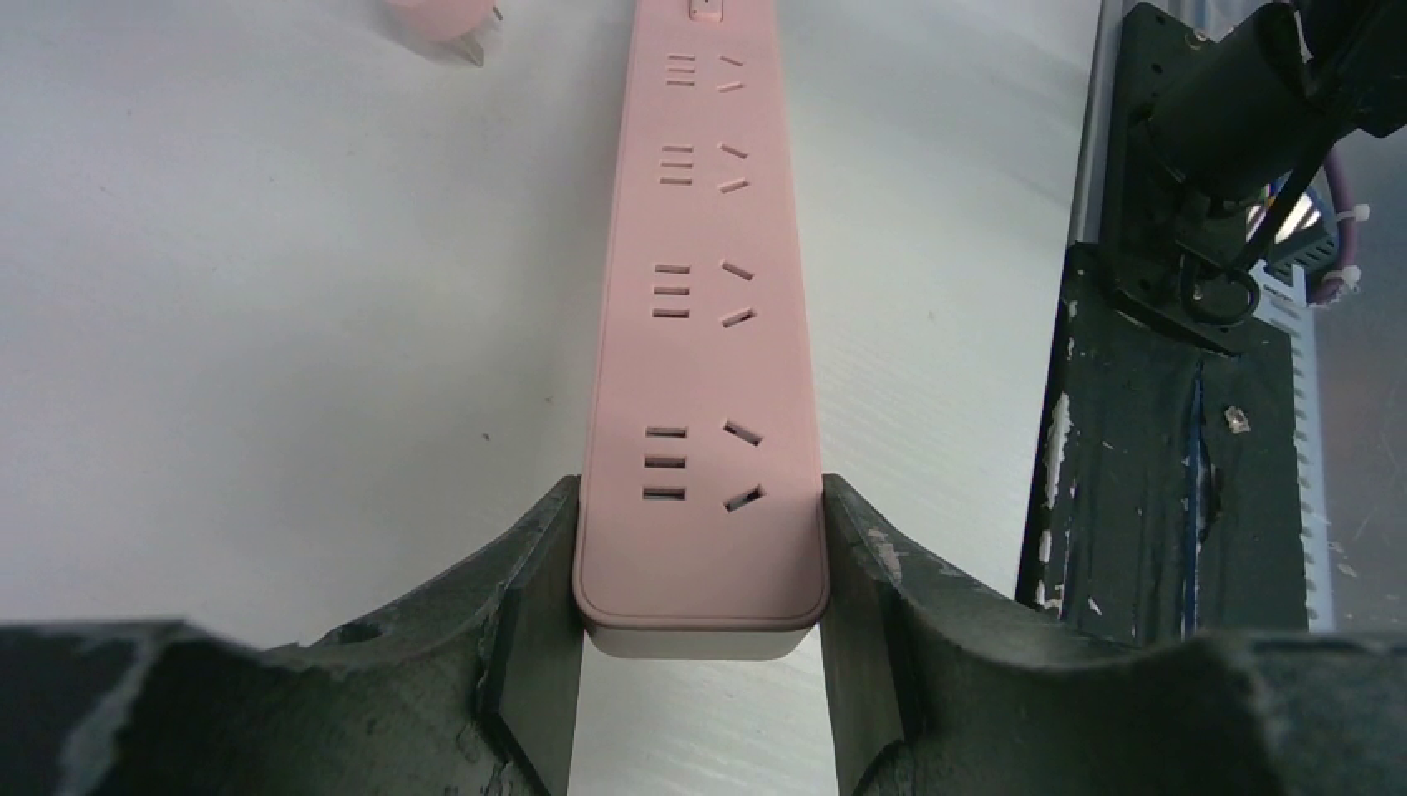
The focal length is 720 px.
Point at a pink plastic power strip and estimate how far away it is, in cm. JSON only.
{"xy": [701, 539], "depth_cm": 12.1}
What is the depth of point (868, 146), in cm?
28.5
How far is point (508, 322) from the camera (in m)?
0.21
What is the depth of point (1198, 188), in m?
0.31
